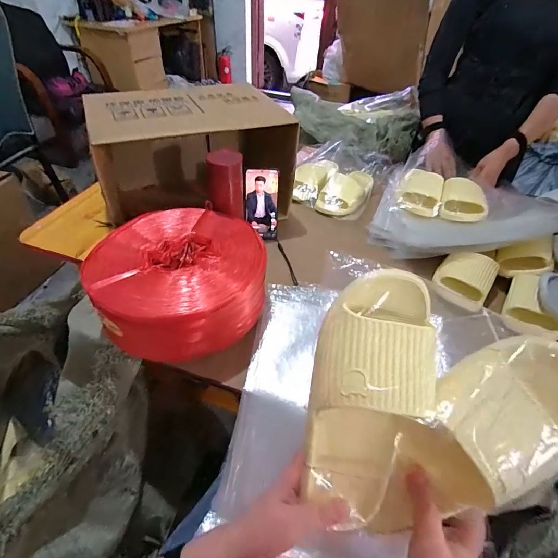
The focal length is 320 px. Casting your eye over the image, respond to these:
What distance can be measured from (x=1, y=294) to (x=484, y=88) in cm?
199.1

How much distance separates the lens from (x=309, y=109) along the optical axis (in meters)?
1.275

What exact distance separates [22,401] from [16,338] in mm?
158

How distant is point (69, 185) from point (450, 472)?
2383 millimetres

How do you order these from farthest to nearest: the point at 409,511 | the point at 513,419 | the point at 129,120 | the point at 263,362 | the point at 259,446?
the point at 129,120 > the point at 263,362 > the point at 259,446 > the point at 409,511 > the point at 513,419

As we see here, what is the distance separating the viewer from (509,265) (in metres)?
0.734

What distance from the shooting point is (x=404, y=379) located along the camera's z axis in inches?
10.56

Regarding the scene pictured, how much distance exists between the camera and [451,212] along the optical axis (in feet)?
2.519

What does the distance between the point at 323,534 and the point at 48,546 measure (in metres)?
0.426

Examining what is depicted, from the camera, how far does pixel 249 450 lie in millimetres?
469

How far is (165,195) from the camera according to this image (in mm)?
922

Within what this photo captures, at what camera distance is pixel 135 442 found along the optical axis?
1.846ft

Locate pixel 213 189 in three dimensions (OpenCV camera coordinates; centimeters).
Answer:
(-13.0, -17.9, 64.2)

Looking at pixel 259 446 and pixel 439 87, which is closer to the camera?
pixel 259 446

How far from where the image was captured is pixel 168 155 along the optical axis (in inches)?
34.04

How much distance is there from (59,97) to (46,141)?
0.364 metres

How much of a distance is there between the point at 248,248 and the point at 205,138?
51.8 cm

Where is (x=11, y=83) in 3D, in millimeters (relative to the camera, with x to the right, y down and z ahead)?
(-1230, -899, 1480)

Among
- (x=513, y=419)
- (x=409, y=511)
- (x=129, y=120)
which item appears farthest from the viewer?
(x=129, y=120)

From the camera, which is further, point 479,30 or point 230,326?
point 479,30

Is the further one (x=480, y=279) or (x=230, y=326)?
(x=480, y=279)

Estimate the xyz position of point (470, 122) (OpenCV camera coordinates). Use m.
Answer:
(0.629, -0.514, 1.051)

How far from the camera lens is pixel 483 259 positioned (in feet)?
2.237
